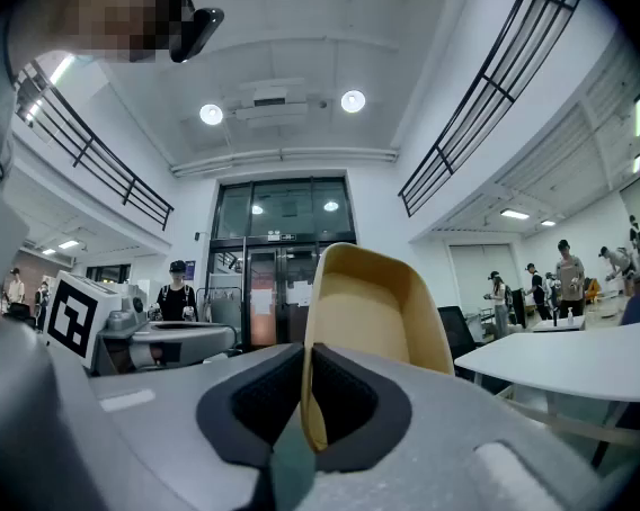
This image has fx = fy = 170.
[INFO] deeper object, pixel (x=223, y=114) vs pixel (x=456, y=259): pixel (x=456, y=259)
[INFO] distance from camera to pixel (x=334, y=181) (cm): 419
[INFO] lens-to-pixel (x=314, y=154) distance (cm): 368
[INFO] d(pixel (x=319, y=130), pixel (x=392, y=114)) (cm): 173
